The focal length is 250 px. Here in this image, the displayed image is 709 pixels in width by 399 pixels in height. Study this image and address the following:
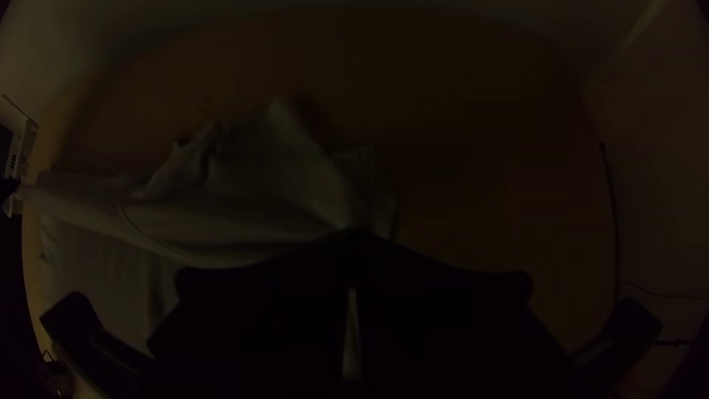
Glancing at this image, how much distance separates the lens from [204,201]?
0.528 ft

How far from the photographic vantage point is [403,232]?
186mm

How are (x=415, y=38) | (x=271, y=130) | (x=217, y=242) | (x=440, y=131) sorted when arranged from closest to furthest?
(x=217, y=242)
(x=271, y=130)
(x=440, y=131)
(x=415, y=38)

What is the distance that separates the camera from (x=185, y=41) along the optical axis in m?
0.262

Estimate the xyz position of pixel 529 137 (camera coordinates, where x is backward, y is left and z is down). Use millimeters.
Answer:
(-211, -179, -32)

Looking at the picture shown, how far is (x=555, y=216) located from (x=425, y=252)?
142 millimetres

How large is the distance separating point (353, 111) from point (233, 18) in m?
0.229

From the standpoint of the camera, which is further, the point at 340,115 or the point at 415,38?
the point at 415,38

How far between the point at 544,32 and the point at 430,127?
1.133ft

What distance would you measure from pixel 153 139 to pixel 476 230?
0.331 meters

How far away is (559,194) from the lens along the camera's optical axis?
192 mm

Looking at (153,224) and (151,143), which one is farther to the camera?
(151,143)

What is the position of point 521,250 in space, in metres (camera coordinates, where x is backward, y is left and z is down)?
(-0.178, -0.148, 0.072)

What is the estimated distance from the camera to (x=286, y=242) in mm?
154

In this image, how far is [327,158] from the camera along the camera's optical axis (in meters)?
0.165

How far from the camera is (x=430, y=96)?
0.224 meters

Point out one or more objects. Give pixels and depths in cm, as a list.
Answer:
- fabric (272,162): 17.1 cm

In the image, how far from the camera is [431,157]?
0.205m
